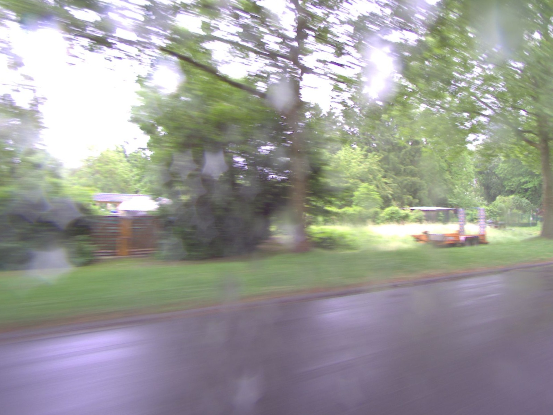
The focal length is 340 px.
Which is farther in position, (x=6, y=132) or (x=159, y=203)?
(x=159, y=203)

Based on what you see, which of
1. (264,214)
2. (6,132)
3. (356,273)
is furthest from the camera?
(264,214)

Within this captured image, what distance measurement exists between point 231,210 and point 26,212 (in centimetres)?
872

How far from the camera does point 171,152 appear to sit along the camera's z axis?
17973mm

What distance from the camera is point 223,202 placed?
16428 mm

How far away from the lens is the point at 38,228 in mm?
14588

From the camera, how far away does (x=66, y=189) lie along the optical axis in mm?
16011

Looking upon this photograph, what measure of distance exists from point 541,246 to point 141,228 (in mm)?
17078

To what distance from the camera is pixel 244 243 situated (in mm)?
18782

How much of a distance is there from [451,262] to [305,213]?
14.1ft

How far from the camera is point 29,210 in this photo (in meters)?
14.3

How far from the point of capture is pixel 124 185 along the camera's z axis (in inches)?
2063

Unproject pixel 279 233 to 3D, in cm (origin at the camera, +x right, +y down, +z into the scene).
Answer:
(24, 202, 2822)

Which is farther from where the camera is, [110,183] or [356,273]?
[110,183]

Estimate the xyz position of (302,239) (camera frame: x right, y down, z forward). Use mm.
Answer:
(795, 957, 10431)

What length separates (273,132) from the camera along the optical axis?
15.6 m

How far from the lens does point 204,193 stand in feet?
58.6

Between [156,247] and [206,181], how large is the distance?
4.17 meters

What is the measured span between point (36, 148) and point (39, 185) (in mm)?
13792

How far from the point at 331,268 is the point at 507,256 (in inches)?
235

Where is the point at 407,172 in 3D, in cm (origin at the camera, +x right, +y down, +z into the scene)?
(1925, -496, 4995)

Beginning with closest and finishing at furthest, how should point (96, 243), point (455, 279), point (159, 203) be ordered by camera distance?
point (455, 279), point (96, 243), point (159, 203)

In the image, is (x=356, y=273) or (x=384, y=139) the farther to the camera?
(x=384, y=139)
